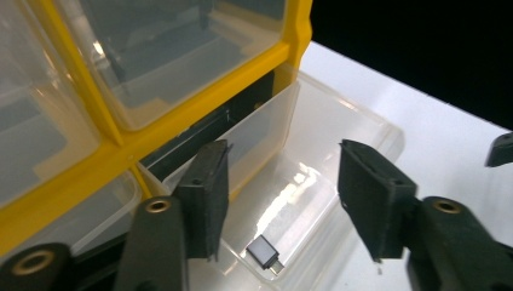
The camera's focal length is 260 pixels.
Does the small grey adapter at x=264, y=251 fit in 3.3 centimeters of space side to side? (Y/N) Y
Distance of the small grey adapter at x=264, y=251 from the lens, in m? roughly 0.174 meters
